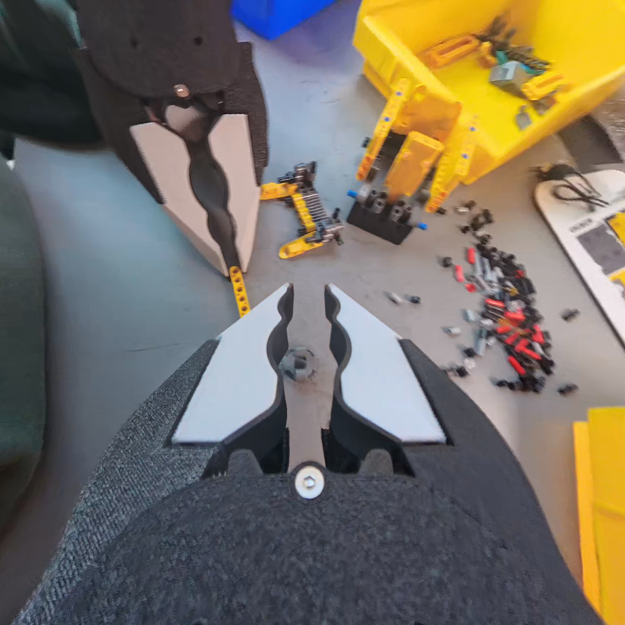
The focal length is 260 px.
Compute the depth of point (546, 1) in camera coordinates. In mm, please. Depth: 337 mm.
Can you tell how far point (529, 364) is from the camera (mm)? 225 mm, roughly.
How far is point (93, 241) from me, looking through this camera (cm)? It's 20.1 cm away.
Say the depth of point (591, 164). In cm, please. The depth is 33.0 cm.
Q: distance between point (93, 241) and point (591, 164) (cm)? My estimate is 55.1 cm.
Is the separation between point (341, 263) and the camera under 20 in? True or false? True
